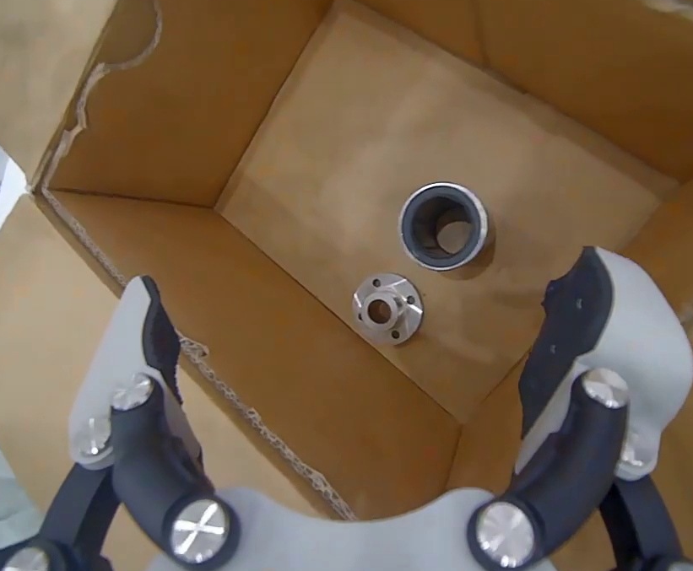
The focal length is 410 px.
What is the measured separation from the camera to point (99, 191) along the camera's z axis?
0.273 m

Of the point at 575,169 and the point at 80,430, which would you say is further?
the point at 575,169

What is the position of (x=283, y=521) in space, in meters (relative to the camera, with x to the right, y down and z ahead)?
(-0.010, 0.035, 0.062)

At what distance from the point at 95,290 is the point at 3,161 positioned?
182.2 cm

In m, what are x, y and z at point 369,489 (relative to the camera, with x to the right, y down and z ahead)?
(0.010, 0.098, 0.198)

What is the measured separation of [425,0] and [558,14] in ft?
0.318

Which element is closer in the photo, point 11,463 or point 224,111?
point 11,463

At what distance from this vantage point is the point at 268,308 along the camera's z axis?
28.7cm

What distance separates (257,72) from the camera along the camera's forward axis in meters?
0.298

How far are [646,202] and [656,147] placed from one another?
0.174 ft

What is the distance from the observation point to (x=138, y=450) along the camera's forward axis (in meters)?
0.075

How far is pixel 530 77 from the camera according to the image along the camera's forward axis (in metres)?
0.224

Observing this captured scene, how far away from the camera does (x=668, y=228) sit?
0.188 meters

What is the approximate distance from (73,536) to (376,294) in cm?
23.4

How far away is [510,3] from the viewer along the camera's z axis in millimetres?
161

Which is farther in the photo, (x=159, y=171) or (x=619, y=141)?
(x=159, y=171)

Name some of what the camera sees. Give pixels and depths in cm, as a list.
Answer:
- small silver flange (388, 307): 31.1 cm

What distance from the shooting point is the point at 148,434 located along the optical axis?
7.7cm
